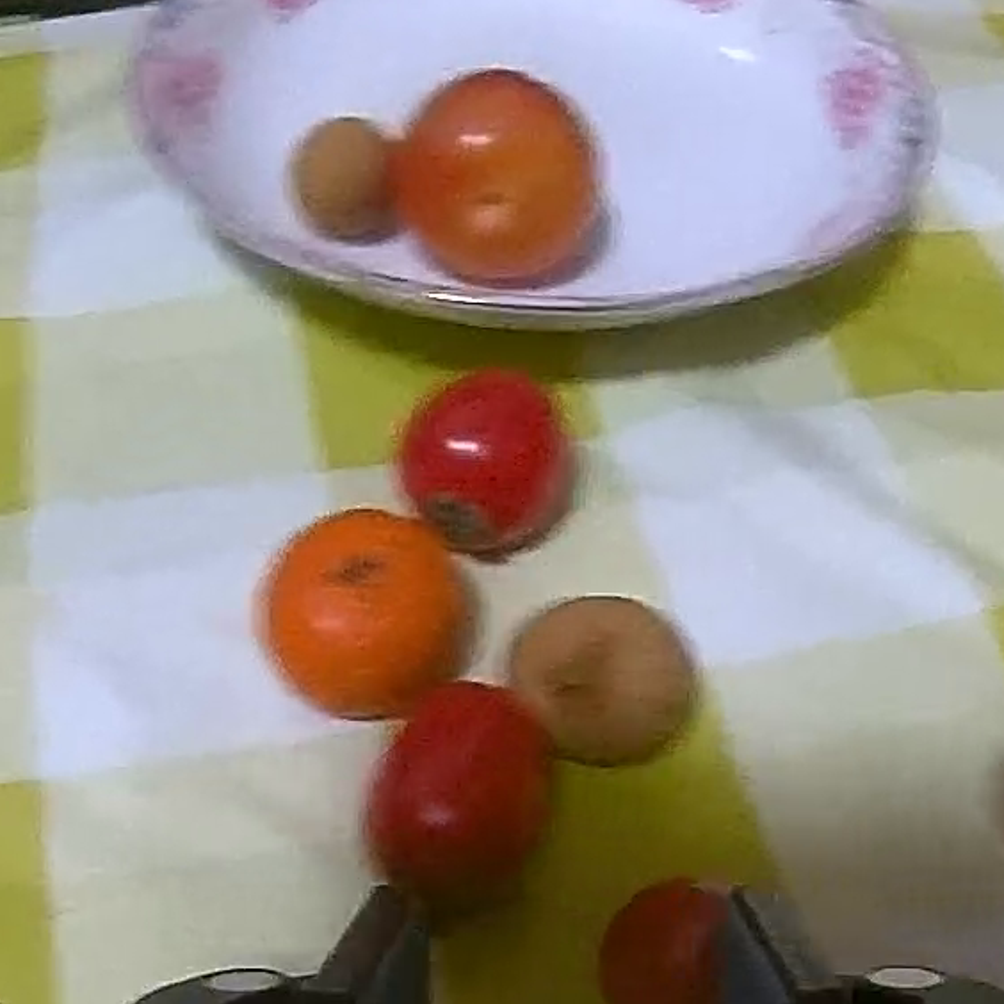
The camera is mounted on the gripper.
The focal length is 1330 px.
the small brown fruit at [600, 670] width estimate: 2.5 centimeters
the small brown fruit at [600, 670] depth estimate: 20.4 centimeters
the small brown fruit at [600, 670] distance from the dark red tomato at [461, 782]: 2.9 centimeters
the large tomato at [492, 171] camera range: 25.5 centimeters
